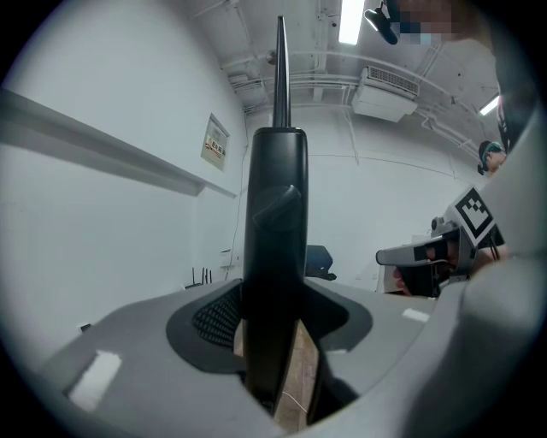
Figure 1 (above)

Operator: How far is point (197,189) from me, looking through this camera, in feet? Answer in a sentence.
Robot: The depth of point (197,189) is 4.0 feet.
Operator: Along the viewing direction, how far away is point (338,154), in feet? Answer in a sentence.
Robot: The distance between the lens and point (338,154) is 6.0 feet.
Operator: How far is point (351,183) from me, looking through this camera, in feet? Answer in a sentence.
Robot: Seen from the camera, point (351,183) lies at a depth of 5.8 feet.
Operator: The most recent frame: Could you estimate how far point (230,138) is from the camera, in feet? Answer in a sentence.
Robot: The depth of point (230,138) is 5.2 feet.
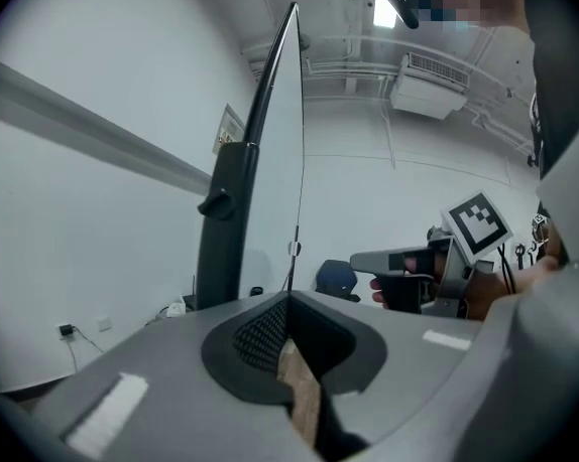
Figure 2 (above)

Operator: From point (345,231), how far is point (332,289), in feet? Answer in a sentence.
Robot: The 3D distance between point (345,231) and point (332,289) comes to 2.4 feet.
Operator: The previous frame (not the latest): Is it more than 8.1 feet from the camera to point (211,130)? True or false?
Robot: false
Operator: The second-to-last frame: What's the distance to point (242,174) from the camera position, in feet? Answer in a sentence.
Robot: The camera is separated from point (242,174) by 6.7 feet.
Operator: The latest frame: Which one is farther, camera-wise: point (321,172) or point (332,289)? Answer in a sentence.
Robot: Of point (321,172) and point (332,289), the camera is farther from point (321,172).
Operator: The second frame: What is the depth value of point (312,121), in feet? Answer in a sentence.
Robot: The depth at point (312,121) is 6.4 feet.
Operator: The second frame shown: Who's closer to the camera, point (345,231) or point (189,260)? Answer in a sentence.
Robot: Point (345,231) and point (189,260) differ in depth, and the closer of them is point (189,260).
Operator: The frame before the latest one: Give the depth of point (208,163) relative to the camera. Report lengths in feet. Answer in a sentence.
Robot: The range from the camera to point (208,163) is 3.9 feet.
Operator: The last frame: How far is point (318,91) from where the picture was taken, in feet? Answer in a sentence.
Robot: From the lens, point (318,91) is about 6.0 feet away.
